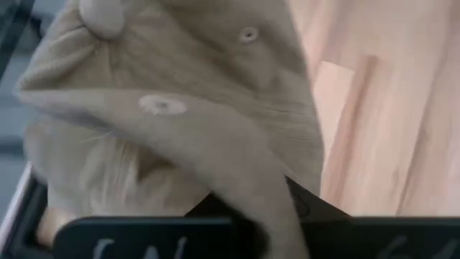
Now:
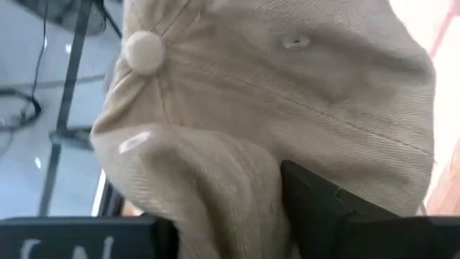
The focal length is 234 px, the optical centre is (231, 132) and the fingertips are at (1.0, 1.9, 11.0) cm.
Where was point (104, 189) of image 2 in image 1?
[21, 193]
